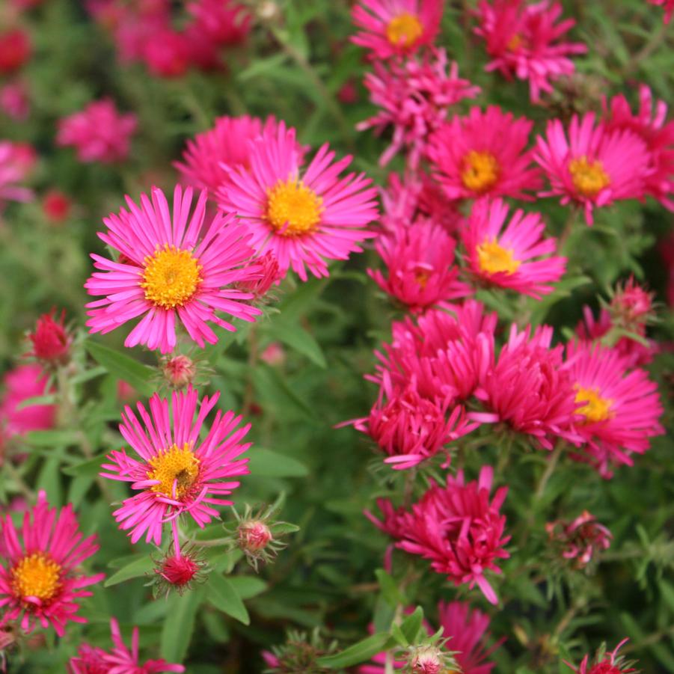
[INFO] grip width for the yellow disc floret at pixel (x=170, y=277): 0.5 inches
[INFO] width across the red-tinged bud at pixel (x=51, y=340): 0.4 inches
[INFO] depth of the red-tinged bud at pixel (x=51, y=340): 11.5 inches
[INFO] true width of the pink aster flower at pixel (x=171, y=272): 1.4 inches
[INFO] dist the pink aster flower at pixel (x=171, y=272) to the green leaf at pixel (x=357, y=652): 3.6 inches
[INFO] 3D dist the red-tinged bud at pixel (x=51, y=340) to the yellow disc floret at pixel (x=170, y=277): 1.7 inches
